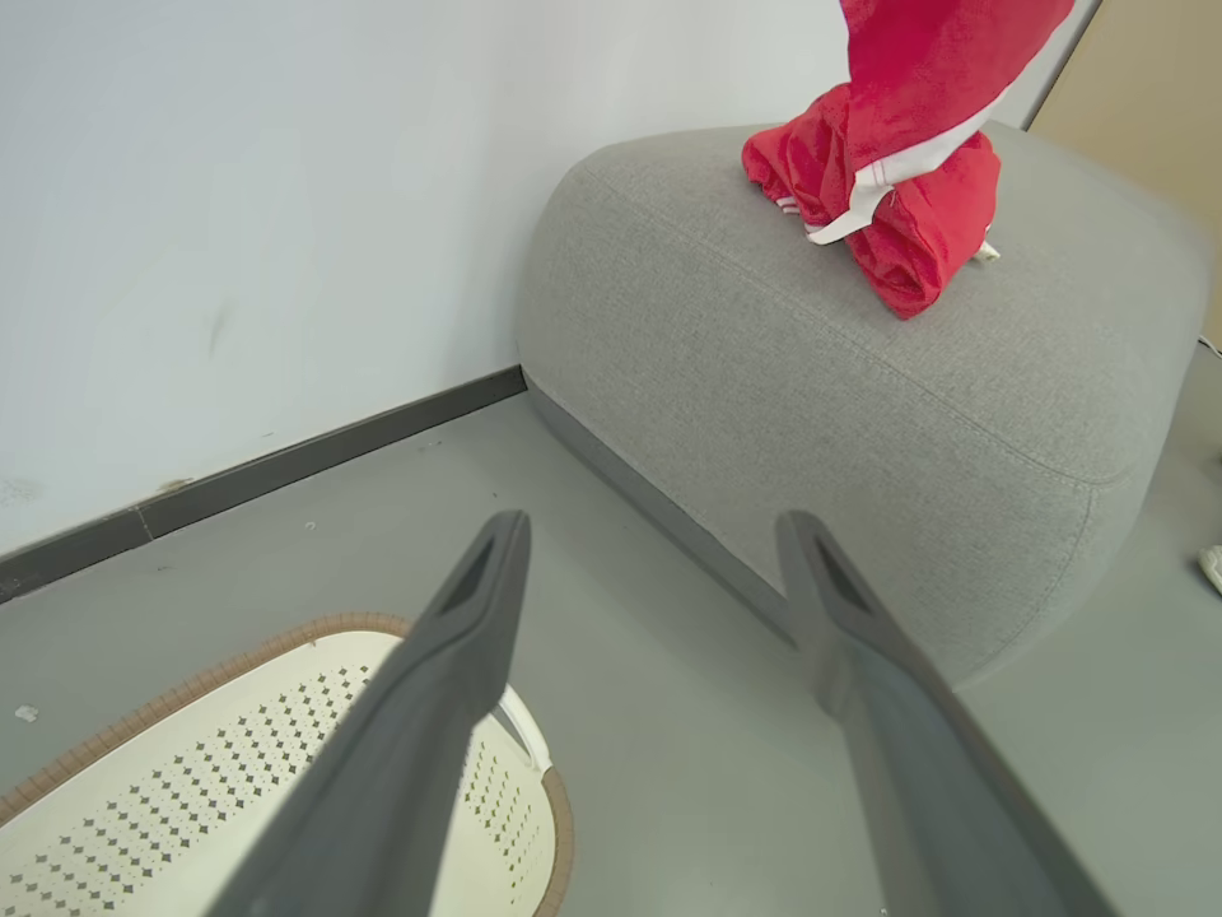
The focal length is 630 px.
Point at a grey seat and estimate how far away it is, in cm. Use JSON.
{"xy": [952, 428], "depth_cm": 41.0}
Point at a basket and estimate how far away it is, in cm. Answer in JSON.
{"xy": [121, 836], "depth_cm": 34.0}
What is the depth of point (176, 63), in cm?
35.7
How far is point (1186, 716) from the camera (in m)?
0.71
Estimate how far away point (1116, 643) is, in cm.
77.3
